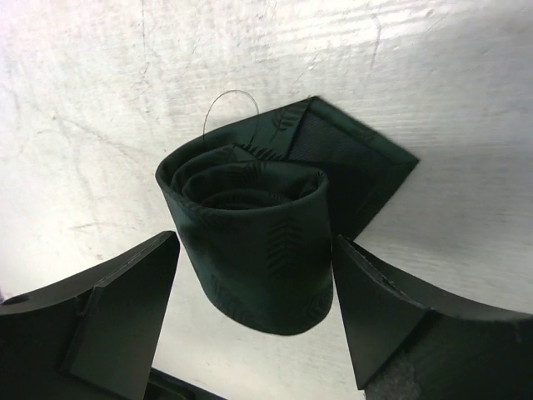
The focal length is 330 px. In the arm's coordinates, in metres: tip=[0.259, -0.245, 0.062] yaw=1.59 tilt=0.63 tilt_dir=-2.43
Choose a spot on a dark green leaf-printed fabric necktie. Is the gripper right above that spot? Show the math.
Dark green leaf-printed fabric necktie: at (260, 191)
Spot straight below the gripper: (253, 241)
Gap right in the image ~ -0.010 m (as if seen from straight overhead; perspective puts the point's pixel right of the landing spot)
Gap up in the image ~ 0.013 m
Image right, in the arm's axes = (cos(yaw), sin(yaw)) = (cos(1.59), sin(1.59)) = (-0.019, 1.000)
Image up, in the arm's axes = (-sin(yaw), cos(yaw)) = (-1.000, -0.019)
Move = gap right * image right + gap up * image up = -0.010 * (-0.019, 1.000) + 0.013 * (-1.000, -0.019) = (-0.013, -0.010) m
New position = tip + move = (0.259, -0.245) + (-0.013, -0.010) = (0.246, -0.255) m
Distance to move = sqrt((-0.013)**2 + (-0.010)**2) = 0.016 m
Lined up (within 0.02 m)? 0.016 < 0.02, so yes
